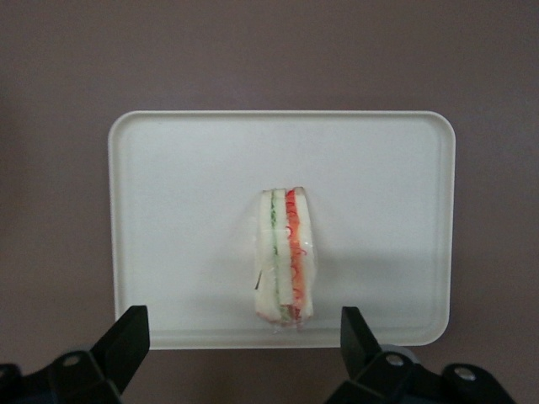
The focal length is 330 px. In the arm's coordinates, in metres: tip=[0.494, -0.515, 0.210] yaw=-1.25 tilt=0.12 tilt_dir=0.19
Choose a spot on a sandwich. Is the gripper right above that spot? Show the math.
Sandwich: pixel (286, 257)
Spot straight below the gripper: (256, 251)
Gap right in the image ≈ 0.029 m
Gap up in the image ≈ -0.001 m
Image right, in the arm's axes = (cos(yaw), sin(yaw)) = (cos(-1.25), sin(-1.25)) = (0.315, -0.949)
Image up, in the arm's axes = (-sin(yaw), cos(yaw)) = (0.949, 0.315)
Move = gap right * image right + gap up * image up = 0.029 * (0.315, -0.949) + (-0.001) * (0.949, 0.315) = (0.008, -0.028) m
Goal = tip + move = (0.494, -0.515) + (0.008, -0.028) = (0.502, -0.543) m
Length of the move = sqrt(0.008^2 + (-0.028)^2) = 0.029 m
Lined up (within 0.02 m)? 0.029 >= 0.02, so no
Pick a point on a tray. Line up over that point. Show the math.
Tray: pixel (168, 210)
Spot straight below the gripper: (256, 251)
Gap right in the image ≈ -0.098 m
Gap up in the image ≈ 0.040 m
Image right, in the arm's axes = (cos(yaw), sin(yaw)) = (cos(-1.25), sin(-1.25)) = (0.315, -0.949)
Image up, in the arm's axes = (-sin(yaw), cos(yaw)) = (0.949, 0.315)
Move = gap right * image right + gap up * image up = -0.098 * (0.315, -0.949) + 0.040 * (0.949, 0.315) = (0.007, 0.106) m
Goal = tip + move = (0.494, -0.515) + (0.007, 0.106) = (0.501, -0.409) m
Length of the move = sqrt(0.007^2 + 0.106^2) = 0.106 m
Already lined up (within 0.02 m)? 0.106 >= 0.02, so no
